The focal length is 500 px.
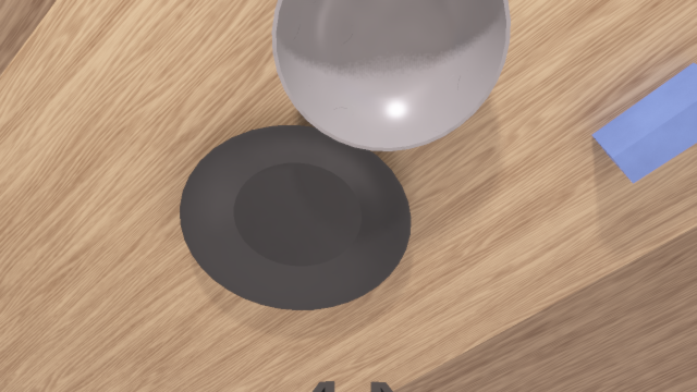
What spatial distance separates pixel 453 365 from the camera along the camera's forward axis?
177.4cm

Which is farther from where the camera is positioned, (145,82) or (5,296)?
(5,296)

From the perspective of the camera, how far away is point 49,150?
46.1 centimetres

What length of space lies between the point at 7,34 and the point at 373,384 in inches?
52.43

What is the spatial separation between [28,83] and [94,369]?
38.2 centimetres

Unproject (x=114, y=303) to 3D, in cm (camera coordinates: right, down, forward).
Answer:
(-26.5, 12.2, 57.0)

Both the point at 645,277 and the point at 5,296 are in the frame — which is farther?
the point at 645,277

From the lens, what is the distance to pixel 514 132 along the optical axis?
0.454 metres

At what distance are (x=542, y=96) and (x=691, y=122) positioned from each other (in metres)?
0.115

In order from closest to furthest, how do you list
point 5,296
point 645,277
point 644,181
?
1. point 644,181
2. point 5,296
3. point 645,277

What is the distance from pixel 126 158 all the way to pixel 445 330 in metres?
0.400

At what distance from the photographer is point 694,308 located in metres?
1.625

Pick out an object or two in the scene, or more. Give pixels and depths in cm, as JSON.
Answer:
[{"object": "bowl", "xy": [389, 65], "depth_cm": 41.5}, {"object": "block", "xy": [653, 127], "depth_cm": 40.7}, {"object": "plate", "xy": [294, 218], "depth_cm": 50.0}]

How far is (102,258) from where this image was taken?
20.98 inches

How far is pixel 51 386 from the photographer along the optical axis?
0.652m

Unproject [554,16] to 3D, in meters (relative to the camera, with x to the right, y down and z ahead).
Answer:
(0.164, -0.142, 0.398)

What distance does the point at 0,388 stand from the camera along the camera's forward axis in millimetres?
654

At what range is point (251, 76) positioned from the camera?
42.3 centimetres
